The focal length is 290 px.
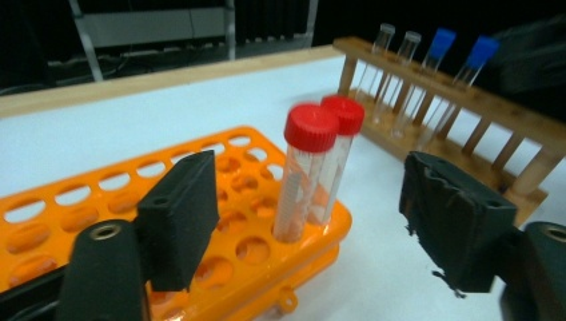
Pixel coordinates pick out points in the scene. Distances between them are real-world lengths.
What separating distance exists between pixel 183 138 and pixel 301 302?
0.20m

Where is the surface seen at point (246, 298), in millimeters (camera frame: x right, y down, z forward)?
(-17, 65, 136)

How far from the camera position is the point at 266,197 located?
0.599ft

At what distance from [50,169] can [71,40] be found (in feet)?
6.28

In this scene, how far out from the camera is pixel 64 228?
0.500 ft

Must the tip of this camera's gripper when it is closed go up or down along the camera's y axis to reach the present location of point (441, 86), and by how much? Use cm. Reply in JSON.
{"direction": "up", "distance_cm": 7.3}

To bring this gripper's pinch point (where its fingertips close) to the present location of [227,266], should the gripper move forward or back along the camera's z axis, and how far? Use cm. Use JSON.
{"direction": "forward", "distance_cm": 3.1}

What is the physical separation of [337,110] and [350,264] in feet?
0.41

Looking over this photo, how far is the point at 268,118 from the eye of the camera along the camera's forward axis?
0.34 metres

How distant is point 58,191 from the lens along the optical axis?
0.554 feet

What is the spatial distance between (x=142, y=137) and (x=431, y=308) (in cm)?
28.8

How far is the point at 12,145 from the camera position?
26.5 cm

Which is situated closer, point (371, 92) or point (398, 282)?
point (398, 282)

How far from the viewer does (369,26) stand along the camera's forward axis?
1.22 m

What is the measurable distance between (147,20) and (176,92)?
138.9 cm

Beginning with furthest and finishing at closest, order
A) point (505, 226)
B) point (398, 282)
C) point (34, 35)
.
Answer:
point (34, 35)
point (398, 282)
point (505, 226)

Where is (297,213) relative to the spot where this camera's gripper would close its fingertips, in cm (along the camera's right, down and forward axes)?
(-0.3, 1.8, 2.9)

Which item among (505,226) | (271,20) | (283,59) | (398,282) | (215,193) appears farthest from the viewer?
(271,20)

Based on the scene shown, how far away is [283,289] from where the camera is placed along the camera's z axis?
16.4cm

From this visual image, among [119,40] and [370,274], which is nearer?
[370,274]

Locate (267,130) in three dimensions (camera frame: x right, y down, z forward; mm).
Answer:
(-17, -34, 326)

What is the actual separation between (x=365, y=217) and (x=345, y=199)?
2.3 centimetres

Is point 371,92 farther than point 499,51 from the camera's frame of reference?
Yes

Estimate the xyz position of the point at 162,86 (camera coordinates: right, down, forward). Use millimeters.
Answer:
(-176, -109, 421)

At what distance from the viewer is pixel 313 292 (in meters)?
0.19

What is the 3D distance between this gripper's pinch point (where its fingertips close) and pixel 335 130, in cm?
2.2

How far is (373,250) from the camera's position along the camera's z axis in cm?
21.6
